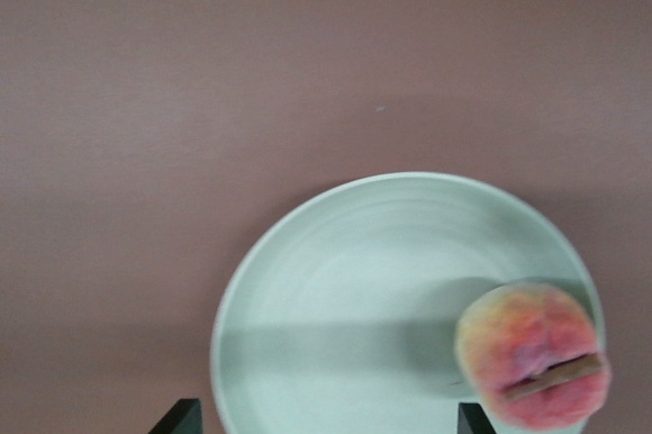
the green plate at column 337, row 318 from gripper fingertips: 4.2 inches.
